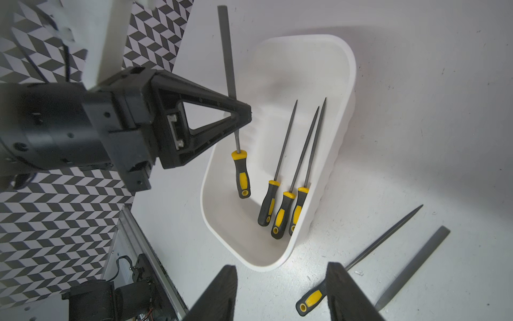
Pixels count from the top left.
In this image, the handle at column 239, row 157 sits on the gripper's left.
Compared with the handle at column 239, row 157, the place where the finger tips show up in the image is lower.
